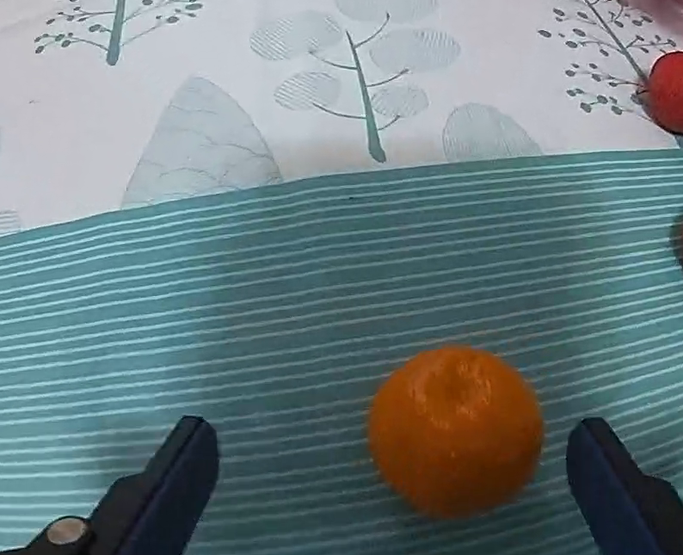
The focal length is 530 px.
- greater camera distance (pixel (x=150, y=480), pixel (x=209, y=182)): pixel (x=209, y=182)
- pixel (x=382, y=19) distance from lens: 20 centimeters
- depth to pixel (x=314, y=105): 18 centimeters
